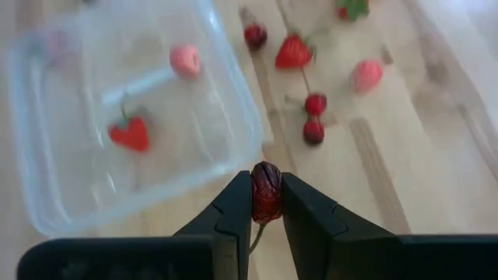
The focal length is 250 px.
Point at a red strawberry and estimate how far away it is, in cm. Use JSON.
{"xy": [130, 134], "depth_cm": 22.9}
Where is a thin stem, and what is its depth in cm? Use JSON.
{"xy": [258, 235], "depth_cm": 22.0}
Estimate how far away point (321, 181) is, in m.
0.225
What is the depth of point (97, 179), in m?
0.244
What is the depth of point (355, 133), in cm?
23.2
